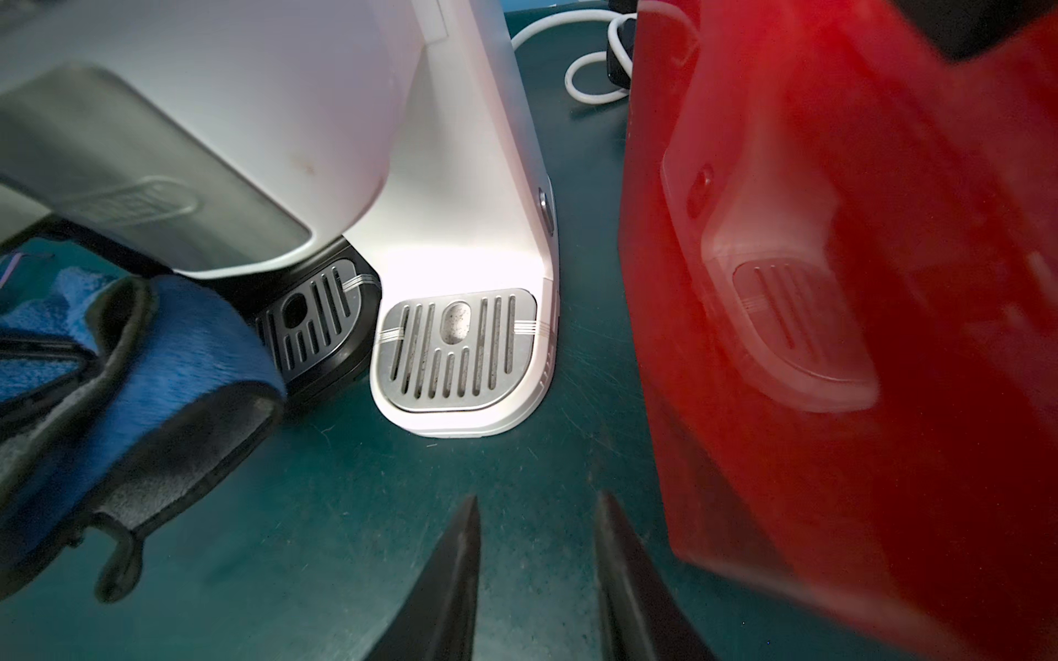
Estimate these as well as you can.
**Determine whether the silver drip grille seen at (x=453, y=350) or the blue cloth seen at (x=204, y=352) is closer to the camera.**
The blue cloth

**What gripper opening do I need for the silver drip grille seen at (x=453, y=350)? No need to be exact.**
0.07 m

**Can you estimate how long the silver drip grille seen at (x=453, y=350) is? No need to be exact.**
0.10 m

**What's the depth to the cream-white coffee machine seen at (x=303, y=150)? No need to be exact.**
0.08 m

